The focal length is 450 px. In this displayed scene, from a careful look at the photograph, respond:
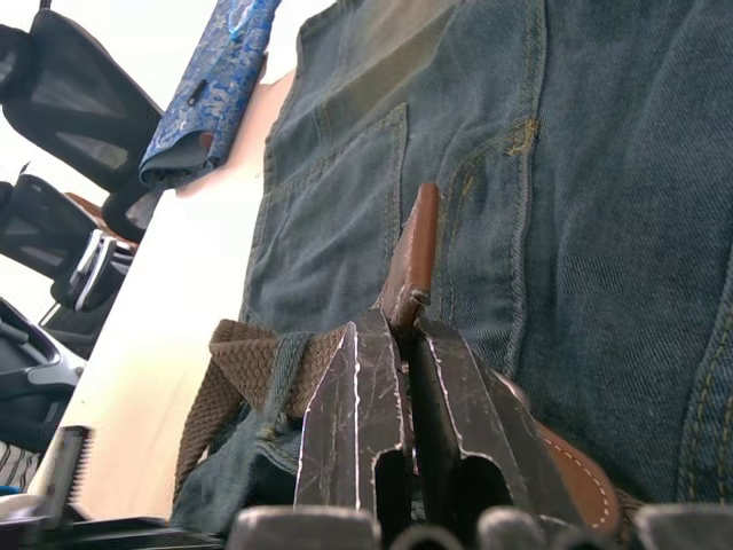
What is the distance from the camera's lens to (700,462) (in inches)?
4.37

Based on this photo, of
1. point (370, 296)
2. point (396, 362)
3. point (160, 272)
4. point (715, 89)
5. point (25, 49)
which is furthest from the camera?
point (25, 49)

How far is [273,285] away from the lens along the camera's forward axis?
306 mm

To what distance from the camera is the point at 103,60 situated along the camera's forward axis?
0.88m

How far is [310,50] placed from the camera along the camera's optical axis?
430 millimetres

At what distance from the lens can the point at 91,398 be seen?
52.4cm

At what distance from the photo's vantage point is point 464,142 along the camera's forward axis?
217mm

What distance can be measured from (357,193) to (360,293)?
0.07 metres

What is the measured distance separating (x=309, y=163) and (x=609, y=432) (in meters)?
0.28

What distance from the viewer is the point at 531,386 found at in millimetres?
152

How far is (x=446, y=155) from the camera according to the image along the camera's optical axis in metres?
0.22

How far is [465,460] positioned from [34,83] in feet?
4.00

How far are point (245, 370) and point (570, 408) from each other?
13.8 centimetres

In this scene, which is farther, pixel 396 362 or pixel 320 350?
pixel 320 350

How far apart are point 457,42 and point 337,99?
0.363 ft

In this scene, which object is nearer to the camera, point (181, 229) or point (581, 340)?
point (581, 340)

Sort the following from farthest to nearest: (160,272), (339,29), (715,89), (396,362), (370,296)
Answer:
(160,272)
(339,29)
(370,296)
(715,89)
(396,362)

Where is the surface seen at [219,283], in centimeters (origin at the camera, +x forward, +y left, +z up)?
(38.5, 12.7, -0.8)

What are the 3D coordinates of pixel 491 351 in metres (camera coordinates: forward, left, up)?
(0.165, -0.046, -0.028)

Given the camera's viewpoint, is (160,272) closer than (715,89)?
No

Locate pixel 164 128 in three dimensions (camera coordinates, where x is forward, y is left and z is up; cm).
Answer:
(58.8, 26.7, 19.2)

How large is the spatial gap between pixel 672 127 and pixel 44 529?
0.27 m

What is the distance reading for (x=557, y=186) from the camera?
0.565 ft
